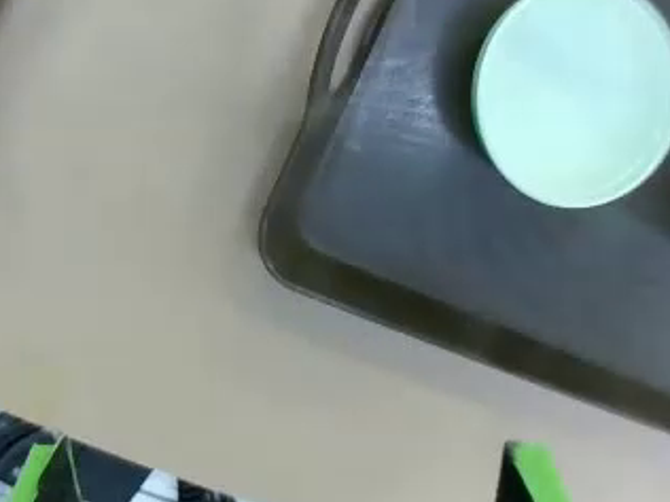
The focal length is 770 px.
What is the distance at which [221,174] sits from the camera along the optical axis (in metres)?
0.41

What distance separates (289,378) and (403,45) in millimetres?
203

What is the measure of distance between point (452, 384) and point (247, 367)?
12.8 cm

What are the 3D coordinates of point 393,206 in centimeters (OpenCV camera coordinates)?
(3.2, -2.5, 42.4)

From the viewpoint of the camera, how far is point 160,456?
0.46 m

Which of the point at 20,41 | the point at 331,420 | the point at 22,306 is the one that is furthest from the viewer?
the point at 331,420

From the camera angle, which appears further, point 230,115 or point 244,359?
point 244,359

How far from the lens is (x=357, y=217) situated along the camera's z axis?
0.42m

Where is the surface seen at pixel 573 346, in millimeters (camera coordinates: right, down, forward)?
(151, 60, 469)

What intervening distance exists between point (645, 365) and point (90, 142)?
37.4cm

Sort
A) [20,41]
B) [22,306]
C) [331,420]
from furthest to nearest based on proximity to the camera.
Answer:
[331,420] > [22,306] > [20,41]

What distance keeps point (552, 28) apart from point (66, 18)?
249 millimetres

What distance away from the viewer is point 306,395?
1.504 feet

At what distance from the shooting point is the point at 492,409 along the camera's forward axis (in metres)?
0.48

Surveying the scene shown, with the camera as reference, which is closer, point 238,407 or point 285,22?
point 285,22

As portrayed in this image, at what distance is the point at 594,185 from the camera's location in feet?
1.26

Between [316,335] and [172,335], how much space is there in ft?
0.27

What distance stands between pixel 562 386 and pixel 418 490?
4.71 inches

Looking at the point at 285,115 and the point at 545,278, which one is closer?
the point at 285,115

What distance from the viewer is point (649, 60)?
1.214ft

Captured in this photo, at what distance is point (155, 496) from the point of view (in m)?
0.63

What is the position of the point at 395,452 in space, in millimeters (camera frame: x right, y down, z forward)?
(40, 129, 481)

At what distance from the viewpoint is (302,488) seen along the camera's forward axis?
48.1 cm
